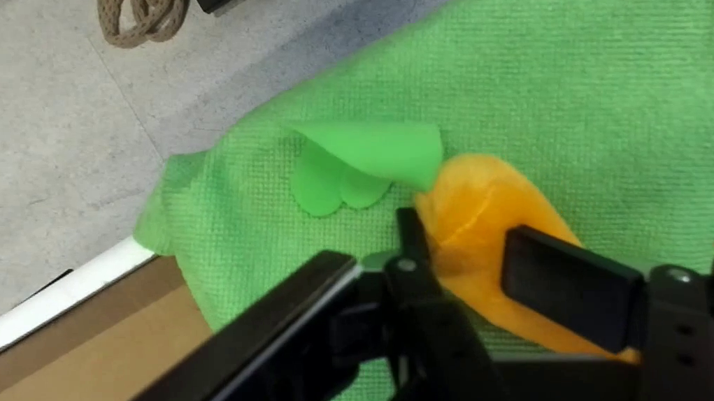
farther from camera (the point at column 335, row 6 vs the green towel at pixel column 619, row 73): point at column 335, row 6
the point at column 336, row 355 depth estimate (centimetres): 11.7
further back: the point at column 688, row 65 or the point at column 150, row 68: point at column 150, row 68
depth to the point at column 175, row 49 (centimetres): 79.6
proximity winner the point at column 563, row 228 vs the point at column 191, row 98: point at column 563, row 228
